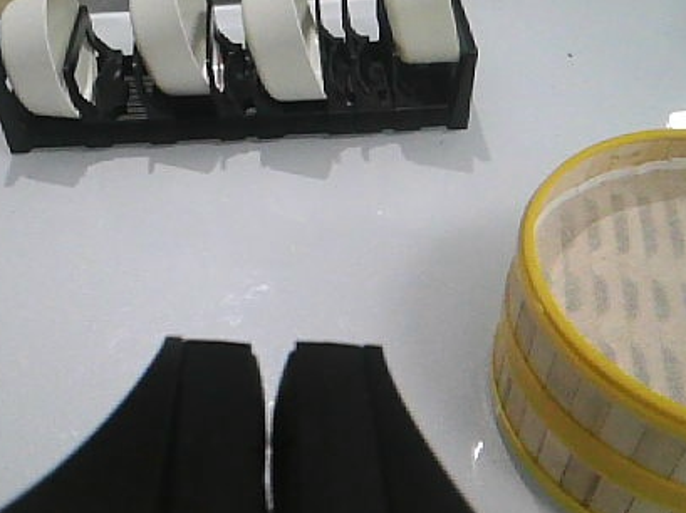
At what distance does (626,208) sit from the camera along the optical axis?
1.715ft

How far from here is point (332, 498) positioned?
8.4cm

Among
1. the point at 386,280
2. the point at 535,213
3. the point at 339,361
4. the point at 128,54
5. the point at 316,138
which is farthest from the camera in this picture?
the point at 128,54

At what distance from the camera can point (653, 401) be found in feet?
1.28

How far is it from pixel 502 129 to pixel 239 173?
230 millimetres

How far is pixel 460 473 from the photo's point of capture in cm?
50.5

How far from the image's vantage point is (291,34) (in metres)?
0.64

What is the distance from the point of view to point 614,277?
487 millimetres

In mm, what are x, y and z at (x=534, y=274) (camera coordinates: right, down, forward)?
(98, 9, 436)

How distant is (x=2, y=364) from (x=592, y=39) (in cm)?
60.7

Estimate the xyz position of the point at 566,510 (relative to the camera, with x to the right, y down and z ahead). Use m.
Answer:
(0.124, 0.142, 0.487)

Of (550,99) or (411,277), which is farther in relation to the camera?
(550,99)

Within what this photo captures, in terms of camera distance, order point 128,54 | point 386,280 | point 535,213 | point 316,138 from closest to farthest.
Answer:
point 535,213 → point 386,280 → point 316,138 → point 128,54

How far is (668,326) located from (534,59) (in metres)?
0.39

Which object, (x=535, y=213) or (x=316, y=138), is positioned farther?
(x=316, y=138)

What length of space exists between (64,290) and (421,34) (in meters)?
0.34

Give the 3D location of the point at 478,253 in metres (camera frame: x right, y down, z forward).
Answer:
(0.100, -0.002, 0.624)

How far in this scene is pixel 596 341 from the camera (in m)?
0.46

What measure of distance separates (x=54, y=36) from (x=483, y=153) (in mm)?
369

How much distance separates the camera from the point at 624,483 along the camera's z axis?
436 mm

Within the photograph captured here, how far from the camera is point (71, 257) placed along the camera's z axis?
61.7 cm

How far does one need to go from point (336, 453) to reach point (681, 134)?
1.584 ft

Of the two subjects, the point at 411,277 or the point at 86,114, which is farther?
the point at 86,114
